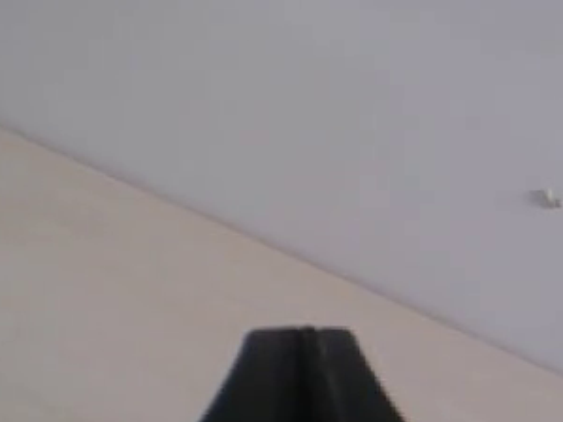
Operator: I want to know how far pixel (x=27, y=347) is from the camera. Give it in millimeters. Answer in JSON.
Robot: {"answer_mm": 500}
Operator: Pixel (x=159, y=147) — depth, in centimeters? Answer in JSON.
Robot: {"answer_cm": 71.1}
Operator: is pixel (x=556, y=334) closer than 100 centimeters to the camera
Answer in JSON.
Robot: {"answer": true}
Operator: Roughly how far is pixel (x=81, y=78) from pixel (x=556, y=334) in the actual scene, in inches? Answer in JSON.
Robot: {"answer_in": 16.4}
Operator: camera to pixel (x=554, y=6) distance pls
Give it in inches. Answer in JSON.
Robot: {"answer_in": 24.8}
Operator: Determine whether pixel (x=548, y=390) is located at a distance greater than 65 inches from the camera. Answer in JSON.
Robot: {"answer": false}
